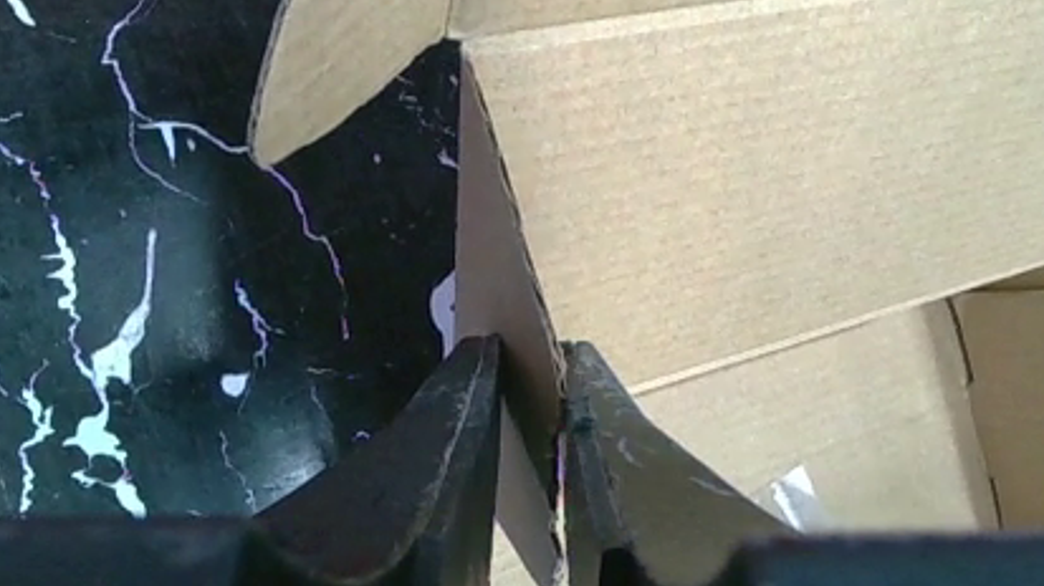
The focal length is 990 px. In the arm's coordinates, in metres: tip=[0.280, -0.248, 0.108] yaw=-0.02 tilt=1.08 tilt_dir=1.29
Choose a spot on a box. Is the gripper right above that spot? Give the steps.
Box: at (865, 1)
Spot straight below the gripper: (526, 364)
Gap right in the image ≈ 0.052 m
Gap up in the image ≈ 0.061 m
Image right, in the arm's axes = (cos(yaw), sin(yaw)) = (cos(-0.02), sin(-0.02)) = (1.000, -0.020)
Image up, in the arm's axes = (-sin(yaw), cos(yaw)) = (0.020, 1.000)
Move = gap right × image right + gap up × image up = 0.052 × (1.000, -0.020) + 0.061 × (0.020, 1.000) = (0.053, 0.060) m
New position = tip + move = (0.280, -0.248) + (0.053, 0.060) = (0.333, -0.188) m
Length of the move = √(0.053² + 0.060²) = 0.080 m
Lined up (within 0.02 m)? 0.080 ≥ 0.02, so no
